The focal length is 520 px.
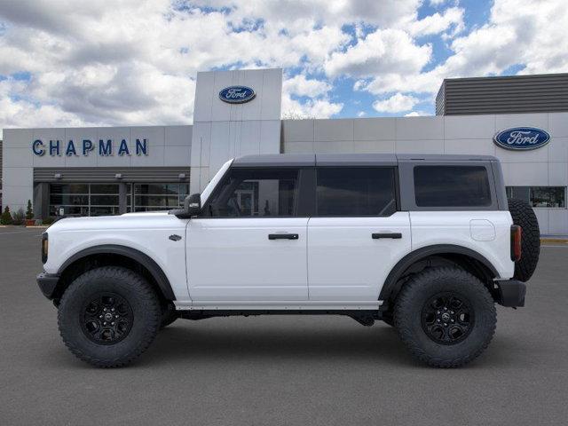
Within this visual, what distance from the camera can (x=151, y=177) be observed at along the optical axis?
104 ft

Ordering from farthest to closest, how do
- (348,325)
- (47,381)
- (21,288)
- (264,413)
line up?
(21,288), (348,325), (47,381), (264,413)

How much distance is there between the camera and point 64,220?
5.09m

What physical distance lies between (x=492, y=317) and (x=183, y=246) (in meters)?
2.89

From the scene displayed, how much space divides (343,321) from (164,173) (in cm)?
2610

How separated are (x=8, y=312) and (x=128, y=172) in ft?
83.4

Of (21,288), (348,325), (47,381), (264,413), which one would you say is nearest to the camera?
(264,413)

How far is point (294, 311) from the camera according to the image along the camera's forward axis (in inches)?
191

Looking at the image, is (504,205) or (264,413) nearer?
(264,413)

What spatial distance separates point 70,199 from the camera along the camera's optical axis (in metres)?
34.3

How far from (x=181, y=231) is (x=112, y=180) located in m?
29.1

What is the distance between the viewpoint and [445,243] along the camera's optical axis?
478cm

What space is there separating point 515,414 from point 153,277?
11.0 ft

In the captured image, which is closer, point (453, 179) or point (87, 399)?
point (87, 399)

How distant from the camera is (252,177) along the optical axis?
4.98 metres

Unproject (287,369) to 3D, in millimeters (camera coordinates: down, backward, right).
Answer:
(1429, -4727, 36)

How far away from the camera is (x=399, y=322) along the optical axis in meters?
4.71

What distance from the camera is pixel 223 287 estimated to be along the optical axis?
4793mm

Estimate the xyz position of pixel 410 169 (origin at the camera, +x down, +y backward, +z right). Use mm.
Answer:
(-414, -4984, 1217)

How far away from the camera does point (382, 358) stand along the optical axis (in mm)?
5086

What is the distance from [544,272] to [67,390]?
10.9 metres

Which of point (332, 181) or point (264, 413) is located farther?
point (332, 181)

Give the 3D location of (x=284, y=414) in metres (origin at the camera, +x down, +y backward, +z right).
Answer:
(1.42, -3.66, 0.00)
